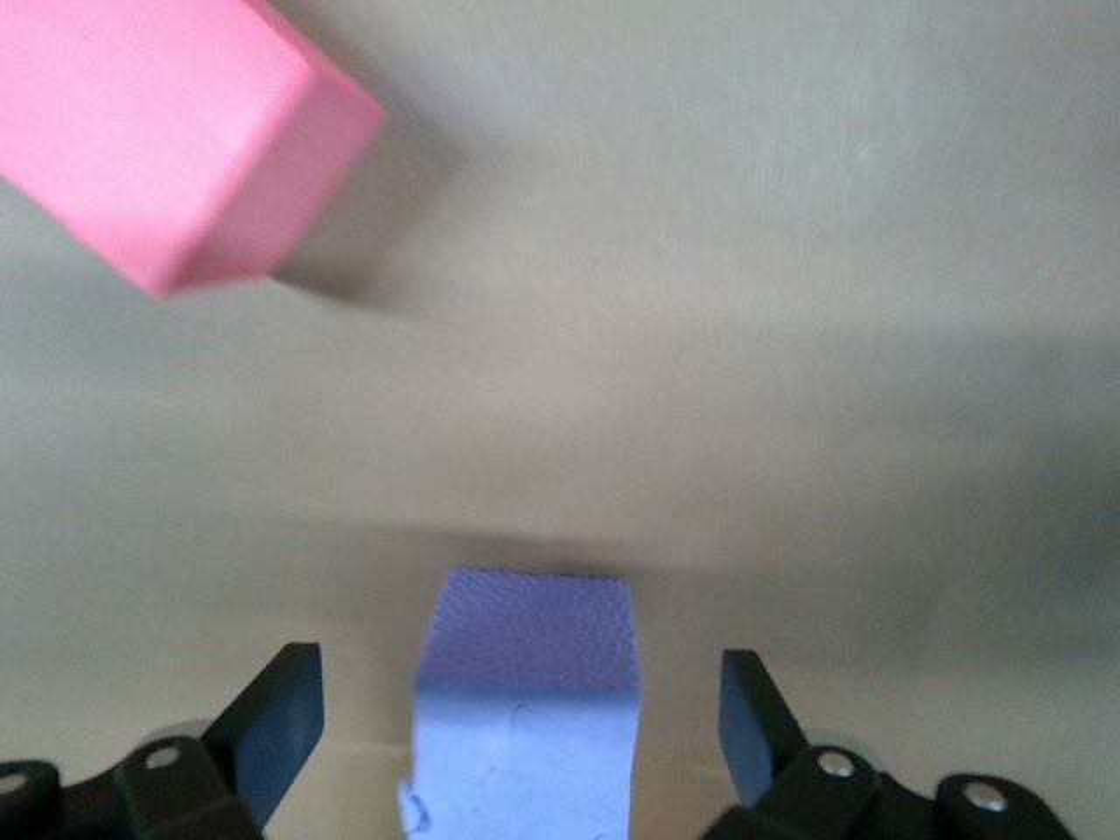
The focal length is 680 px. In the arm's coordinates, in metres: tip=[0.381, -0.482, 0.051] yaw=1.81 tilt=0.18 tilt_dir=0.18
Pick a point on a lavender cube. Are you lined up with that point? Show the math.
Lavender cube: pixel (525, 700)
Where the gripper would land: (527, 646)
Gap right in the picture ≈ 0.000 m
Gap up in the picture ≈ -0.007 m
Picture right, in the arm's axes = (cos(yaw), sin(yaw)) = (cos(1.81), sin(1.81)) = (-0.237, 0.972)
Picture up, in the arm's axes = (-sin(yaw), cos(yaw)) = (-0.972, -0.237)
Move = gap right × picture right + gap up × picture up = 0.000 × (-0.237, 0.972) + (-0.007) × (-0.972, -0.237) = (0.007, 0.002) m
Target = tip + move = (0.381, -0.482) + (0.007, 0.002) = (0.388, -0.480) m
Distance to move = √(0.007² + 0.002²) = 0.007 m
Lined up (within 0.02 m)? 0.007 < 0.02, so yes
